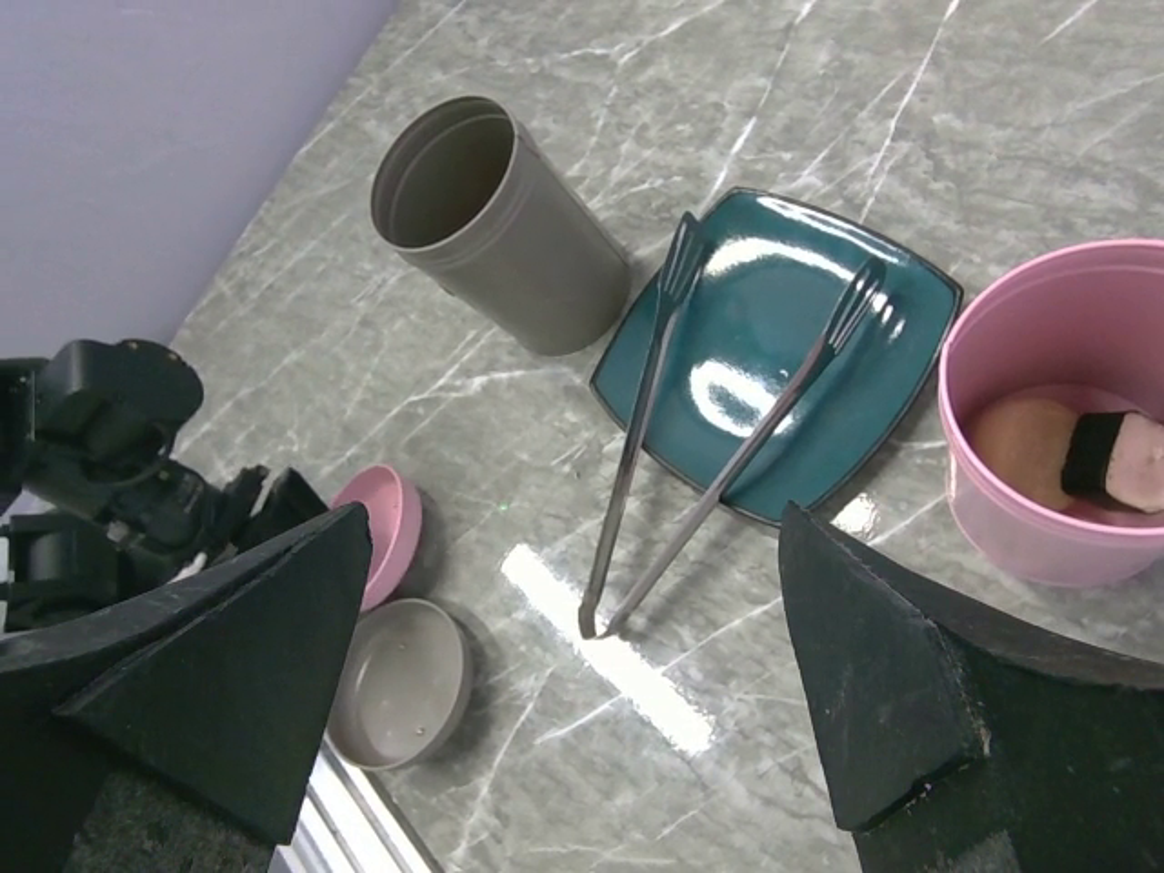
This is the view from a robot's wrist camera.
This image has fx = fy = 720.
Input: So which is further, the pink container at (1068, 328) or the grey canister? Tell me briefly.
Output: Farther: the grey canister
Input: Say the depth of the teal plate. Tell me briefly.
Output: Approximately 45.0 centimetres.
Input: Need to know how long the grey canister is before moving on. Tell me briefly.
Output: around 18.2 centimetres
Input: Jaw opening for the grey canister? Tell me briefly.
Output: I'd say 9.6 centimetres.
